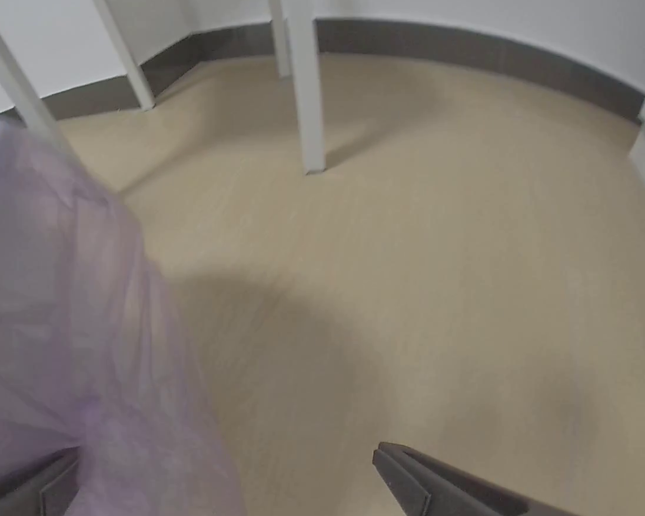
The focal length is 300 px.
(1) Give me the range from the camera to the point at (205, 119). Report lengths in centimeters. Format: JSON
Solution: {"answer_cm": 54.2}
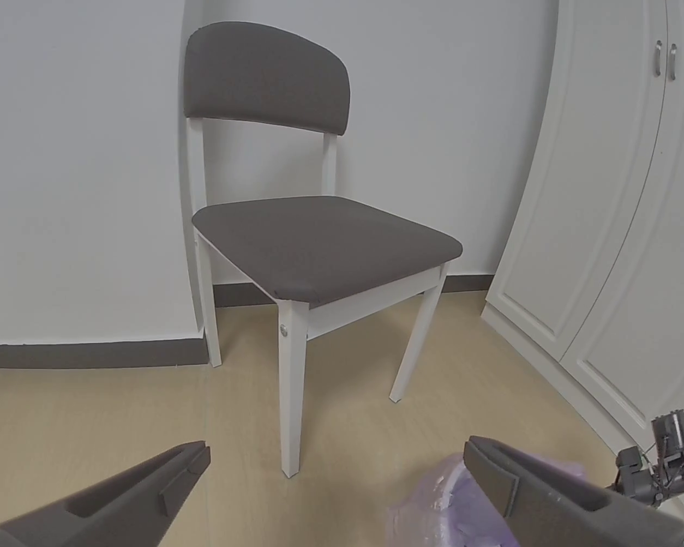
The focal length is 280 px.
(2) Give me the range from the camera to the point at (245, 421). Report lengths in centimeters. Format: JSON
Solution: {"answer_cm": 56.4}
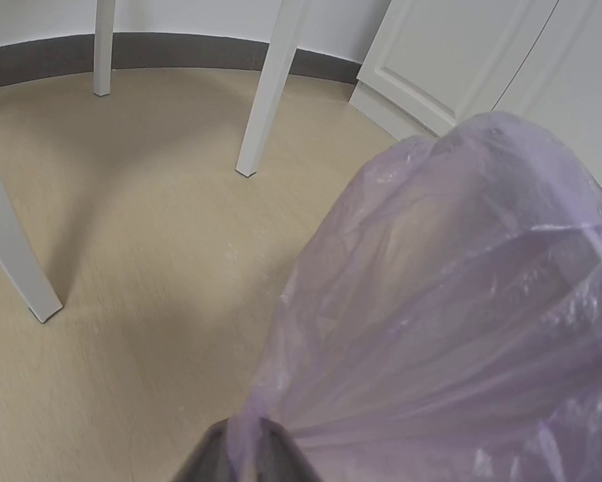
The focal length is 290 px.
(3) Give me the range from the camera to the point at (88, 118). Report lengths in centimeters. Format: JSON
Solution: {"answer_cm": 40.1}
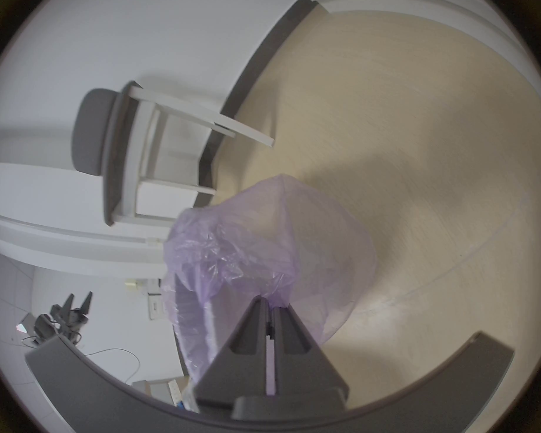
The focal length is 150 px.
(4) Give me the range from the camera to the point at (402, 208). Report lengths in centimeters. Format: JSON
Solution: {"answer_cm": 18.8}
